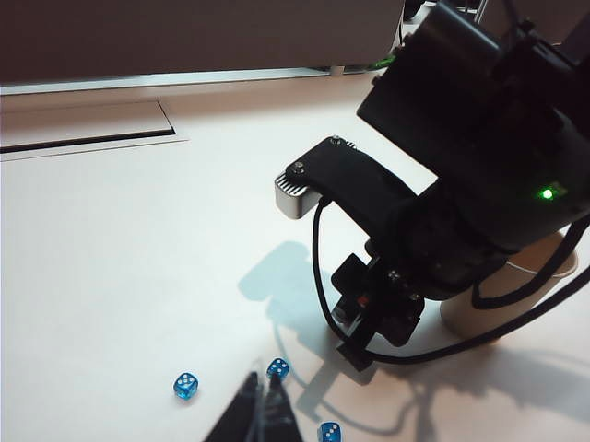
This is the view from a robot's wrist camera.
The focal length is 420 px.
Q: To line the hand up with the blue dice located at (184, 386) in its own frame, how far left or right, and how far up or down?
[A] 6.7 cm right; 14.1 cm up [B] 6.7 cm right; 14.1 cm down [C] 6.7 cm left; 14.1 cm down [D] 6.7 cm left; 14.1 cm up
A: C
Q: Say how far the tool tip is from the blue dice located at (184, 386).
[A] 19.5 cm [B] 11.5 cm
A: A
